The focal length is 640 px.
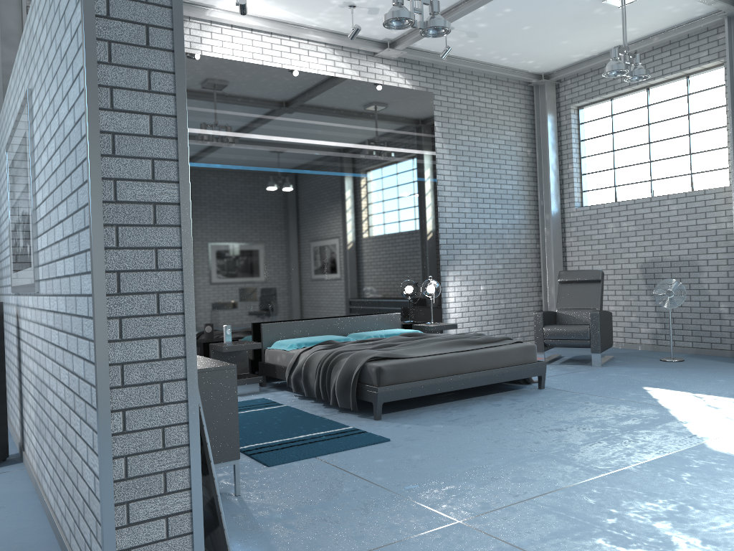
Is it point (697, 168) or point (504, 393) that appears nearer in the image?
point (504, 393)

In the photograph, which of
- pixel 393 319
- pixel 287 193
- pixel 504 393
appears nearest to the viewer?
pixel 504 393

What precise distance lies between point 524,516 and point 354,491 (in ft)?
2.93

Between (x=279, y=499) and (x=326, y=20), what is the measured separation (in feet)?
18.3

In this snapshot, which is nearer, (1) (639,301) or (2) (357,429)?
(2) (357,429)

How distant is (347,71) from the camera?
779cm

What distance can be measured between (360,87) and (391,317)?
2.81 metres

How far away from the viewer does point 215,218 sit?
667cm

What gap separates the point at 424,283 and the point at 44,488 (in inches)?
208

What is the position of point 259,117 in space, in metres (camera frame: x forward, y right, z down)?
(6.97, -1.18, -1.73)

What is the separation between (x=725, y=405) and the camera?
4.95 metres

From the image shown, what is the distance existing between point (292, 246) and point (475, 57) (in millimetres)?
3737

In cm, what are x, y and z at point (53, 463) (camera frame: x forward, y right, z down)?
(292, -144, 86)

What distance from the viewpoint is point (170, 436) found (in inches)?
80.9

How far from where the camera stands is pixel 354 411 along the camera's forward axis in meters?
5.29

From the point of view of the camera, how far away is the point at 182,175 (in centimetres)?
209

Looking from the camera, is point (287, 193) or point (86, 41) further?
point (287, 193)

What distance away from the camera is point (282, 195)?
7.10m

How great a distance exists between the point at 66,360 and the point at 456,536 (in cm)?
174

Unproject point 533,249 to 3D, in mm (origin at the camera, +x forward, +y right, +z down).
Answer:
(9515, 2495, -392)

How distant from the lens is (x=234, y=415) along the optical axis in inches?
130

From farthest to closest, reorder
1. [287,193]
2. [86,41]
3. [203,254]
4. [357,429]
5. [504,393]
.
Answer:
[287,193] → [203,254] → [504,393] → [357,429] → [86,41]

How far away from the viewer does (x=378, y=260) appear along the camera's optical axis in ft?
25.6
